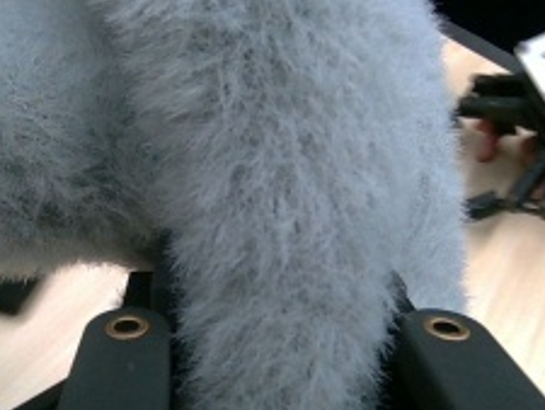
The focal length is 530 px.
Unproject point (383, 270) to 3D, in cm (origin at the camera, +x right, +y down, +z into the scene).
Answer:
(1.6, 0.9, 7.7)

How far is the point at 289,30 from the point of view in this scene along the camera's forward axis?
0.07 meters

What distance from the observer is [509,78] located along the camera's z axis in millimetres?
452

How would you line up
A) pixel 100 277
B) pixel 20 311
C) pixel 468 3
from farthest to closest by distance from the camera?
pixel 468 3, pixel 100 277, pixel 20 311

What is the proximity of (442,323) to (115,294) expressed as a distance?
289 millimetres

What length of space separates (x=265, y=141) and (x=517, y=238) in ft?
1.40

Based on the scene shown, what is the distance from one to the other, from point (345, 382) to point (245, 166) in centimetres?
3.3

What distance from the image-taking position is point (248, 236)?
0.07 metres

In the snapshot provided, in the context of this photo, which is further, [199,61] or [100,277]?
[100,277]

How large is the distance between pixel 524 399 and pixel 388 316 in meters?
0.02

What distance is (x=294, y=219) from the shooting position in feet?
0.24

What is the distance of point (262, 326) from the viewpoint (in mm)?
72

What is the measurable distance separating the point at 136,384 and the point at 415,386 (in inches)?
1.42

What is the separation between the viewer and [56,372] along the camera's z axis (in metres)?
0.30

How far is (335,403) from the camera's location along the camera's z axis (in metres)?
0.07

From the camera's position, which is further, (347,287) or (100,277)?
(100,277)

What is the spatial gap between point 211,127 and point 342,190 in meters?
0.02

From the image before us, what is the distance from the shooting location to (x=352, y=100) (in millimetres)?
74

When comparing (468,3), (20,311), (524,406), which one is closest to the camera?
(524,406)

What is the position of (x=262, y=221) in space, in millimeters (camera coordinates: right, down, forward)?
(-2, 2, 72)

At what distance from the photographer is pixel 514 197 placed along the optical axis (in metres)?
0.41

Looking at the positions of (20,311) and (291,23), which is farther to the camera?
(20,311)

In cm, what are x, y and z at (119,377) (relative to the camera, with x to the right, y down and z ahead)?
(-1.8, 2.1, 6.1)
